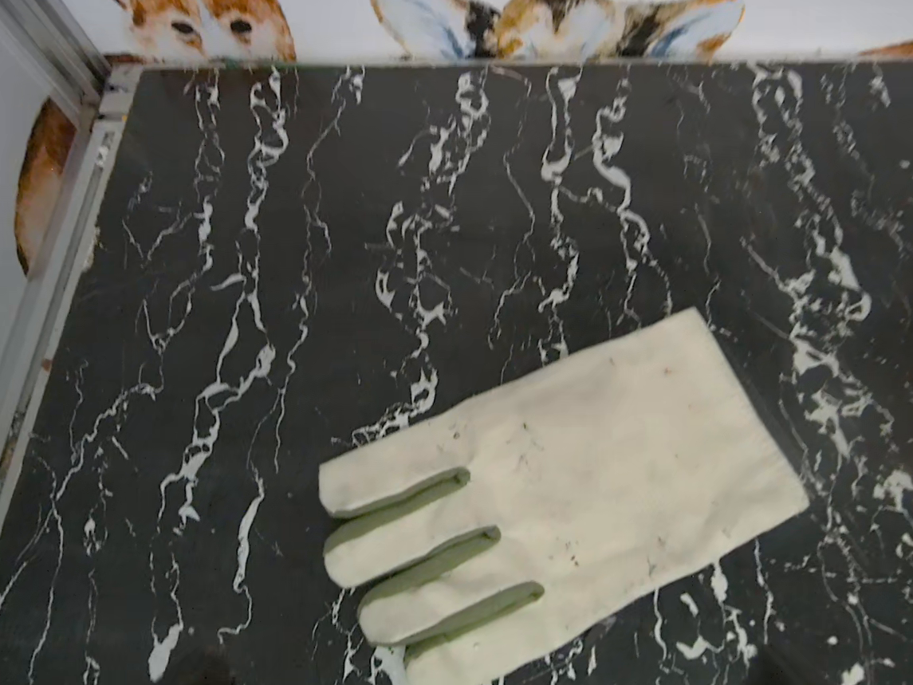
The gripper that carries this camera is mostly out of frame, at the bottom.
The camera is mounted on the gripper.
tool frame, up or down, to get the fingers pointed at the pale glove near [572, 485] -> It's down in the gripper's frame.
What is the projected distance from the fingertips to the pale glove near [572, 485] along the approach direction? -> 0.181m forward.
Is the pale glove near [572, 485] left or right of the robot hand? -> Going by the photo, right.
